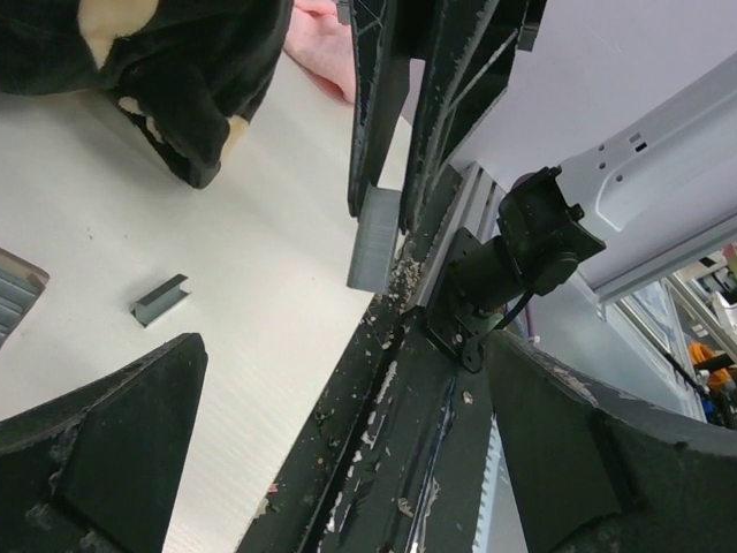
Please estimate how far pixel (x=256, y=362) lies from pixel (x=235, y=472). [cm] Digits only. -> 7.0
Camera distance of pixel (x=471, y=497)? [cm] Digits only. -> 37.7
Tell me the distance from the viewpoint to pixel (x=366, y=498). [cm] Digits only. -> 31.7
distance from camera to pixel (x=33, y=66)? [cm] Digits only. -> 25.4
